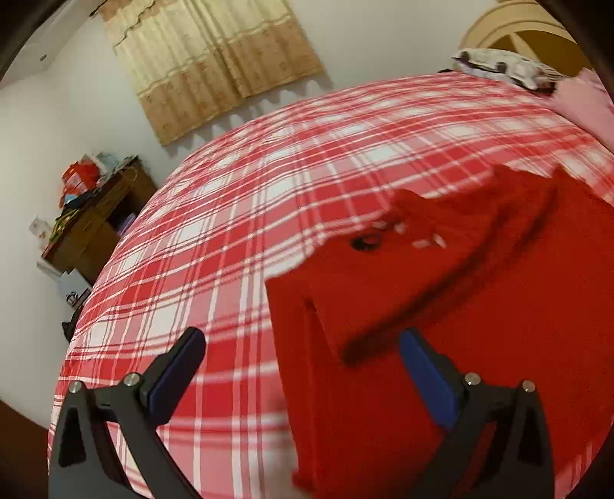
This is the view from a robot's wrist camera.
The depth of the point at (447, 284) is 5.7 in.
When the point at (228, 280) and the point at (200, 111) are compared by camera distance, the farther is the point at (200, 111).
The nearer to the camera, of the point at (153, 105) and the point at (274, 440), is the point at (274, 440).
